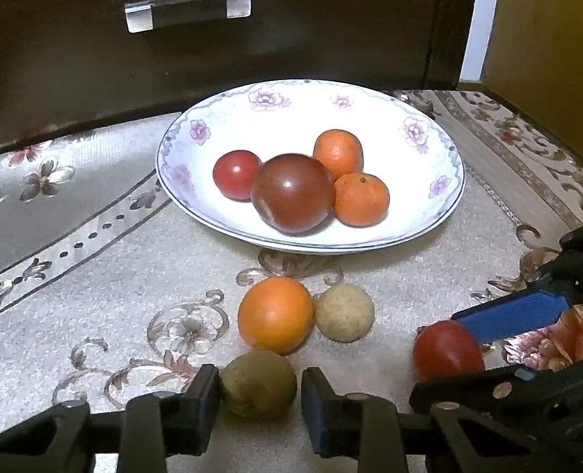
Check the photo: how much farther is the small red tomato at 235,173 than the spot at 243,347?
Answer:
0.047 meters
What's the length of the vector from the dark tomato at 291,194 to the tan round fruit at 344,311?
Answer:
0.063 meters
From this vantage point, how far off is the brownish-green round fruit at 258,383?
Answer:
0.141 meters
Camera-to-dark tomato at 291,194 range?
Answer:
0.200 meters
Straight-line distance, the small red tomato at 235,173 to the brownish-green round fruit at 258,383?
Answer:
0.123 meters
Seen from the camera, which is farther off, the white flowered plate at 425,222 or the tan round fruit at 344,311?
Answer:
The white flowered plate
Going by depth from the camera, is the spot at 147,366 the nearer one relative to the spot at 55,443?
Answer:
No
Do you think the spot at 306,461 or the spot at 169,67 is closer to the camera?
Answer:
The spot at 306,461
